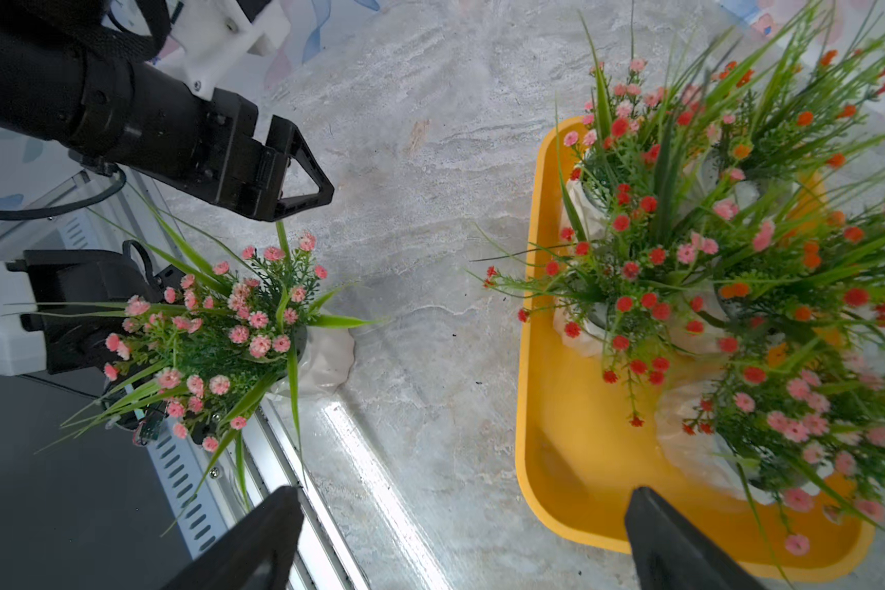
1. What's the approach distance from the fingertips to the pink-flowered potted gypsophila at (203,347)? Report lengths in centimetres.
Approx. 14 centimetres.
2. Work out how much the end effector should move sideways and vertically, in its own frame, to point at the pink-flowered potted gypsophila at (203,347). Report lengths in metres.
0.19 metres to the left and 0.05 metres down.
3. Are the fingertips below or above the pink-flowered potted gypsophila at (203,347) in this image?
Below.
